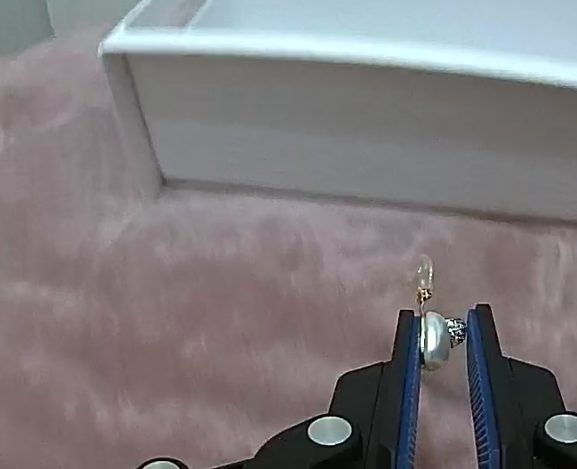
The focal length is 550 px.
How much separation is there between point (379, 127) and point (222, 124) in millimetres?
78

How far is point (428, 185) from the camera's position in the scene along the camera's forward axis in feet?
0.873

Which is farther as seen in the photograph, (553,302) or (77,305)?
(77,305)

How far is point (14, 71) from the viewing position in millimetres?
427

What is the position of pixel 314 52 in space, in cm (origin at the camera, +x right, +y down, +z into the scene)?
(0.8, -7.2, 21.2)

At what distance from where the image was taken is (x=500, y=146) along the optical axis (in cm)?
23.5

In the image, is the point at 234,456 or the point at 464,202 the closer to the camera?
the point at 234,456

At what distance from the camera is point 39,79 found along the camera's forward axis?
41.0 cm

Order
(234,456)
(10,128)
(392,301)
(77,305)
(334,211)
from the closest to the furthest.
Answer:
(234,456) → (392,301) → (77,305) → (334,211) → (10,128)

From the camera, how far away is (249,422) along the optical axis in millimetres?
212

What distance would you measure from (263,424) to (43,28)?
1.307 metres

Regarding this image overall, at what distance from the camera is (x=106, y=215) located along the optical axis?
292mm

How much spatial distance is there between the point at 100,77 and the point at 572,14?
1.148 feet

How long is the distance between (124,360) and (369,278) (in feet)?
0.377

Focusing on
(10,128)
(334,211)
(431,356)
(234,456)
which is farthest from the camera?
(10,128)

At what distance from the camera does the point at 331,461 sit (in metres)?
0.077

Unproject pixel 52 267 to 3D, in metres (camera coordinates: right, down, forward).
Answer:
(-0.126, 0.019, 0.271)

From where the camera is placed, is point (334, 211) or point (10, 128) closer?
point (334, 211)

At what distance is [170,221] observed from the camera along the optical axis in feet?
0.919

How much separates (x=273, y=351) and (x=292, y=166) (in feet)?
0.326

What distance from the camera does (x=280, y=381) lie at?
0.718 ft

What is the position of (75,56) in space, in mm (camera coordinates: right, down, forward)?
(-190, -143, 427)

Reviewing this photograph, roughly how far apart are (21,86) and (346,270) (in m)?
0.330
